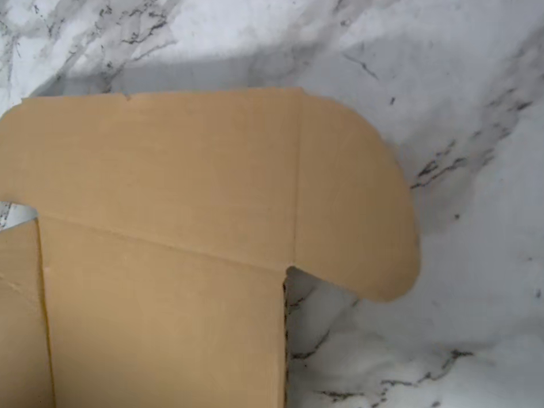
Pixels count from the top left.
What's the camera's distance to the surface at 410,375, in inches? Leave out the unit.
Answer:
4.3
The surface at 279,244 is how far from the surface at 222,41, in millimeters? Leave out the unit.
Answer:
74
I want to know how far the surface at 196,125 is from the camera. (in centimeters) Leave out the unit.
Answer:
12.5
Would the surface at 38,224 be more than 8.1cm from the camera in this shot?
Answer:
Yes
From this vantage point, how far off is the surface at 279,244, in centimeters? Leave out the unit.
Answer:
11.4
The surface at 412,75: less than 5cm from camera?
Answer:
No
